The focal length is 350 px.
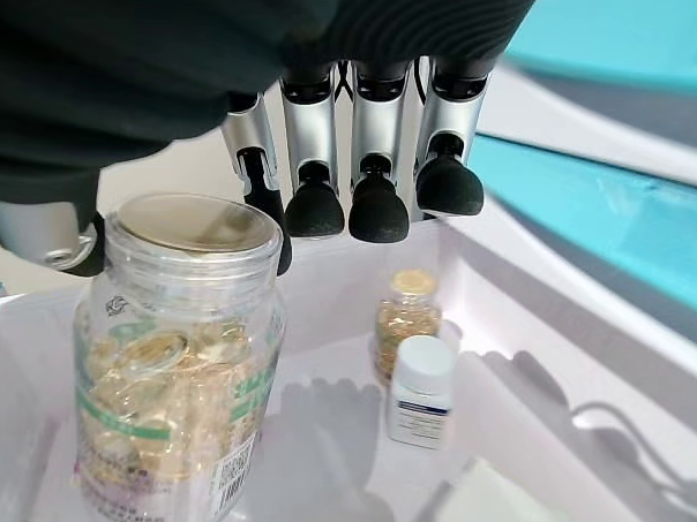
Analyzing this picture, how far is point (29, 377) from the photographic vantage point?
240 mm

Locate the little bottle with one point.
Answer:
[422,390]

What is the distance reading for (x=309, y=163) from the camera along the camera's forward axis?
10.0 centimetres

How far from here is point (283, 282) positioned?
28.9 cm

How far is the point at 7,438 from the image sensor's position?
21.4 cm

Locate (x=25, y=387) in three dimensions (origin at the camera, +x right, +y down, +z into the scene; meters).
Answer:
(-0.215, 0.084, 0.237)

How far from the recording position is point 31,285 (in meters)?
0.478

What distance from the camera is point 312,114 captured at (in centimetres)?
9.2

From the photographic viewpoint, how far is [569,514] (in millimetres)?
199

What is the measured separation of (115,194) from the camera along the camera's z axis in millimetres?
457

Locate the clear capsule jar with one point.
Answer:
[173,373]
